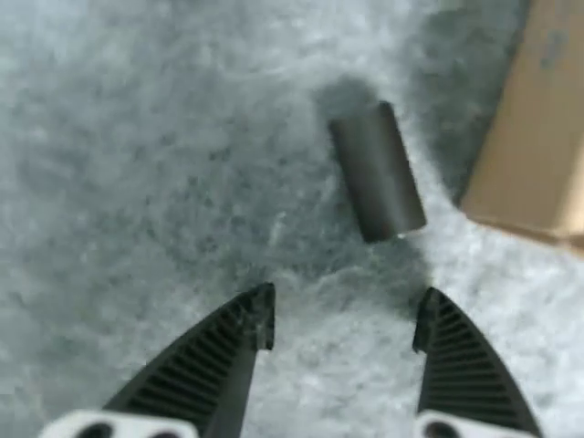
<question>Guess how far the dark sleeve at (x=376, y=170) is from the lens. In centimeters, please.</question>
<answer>Approximately 10.7 cm.</answer>
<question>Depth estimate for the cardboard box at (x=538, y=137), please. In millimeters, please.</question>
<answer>Approximately 87 mm.</answer>
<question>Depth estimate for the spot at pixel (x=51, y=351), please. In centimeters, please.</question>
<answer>Approximately 12.9 cm.</answer>
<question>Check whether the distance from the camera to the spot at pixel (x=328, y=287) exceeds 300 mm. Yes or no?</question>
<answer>No.</answer>
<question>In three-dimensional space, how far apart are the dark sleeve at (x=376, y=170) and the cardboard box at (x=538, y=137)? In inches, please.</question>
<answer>Approximately 1.4 in.</answer>
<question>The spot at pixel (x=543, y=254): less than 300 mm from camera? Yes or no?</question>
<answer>Yes.</answer>
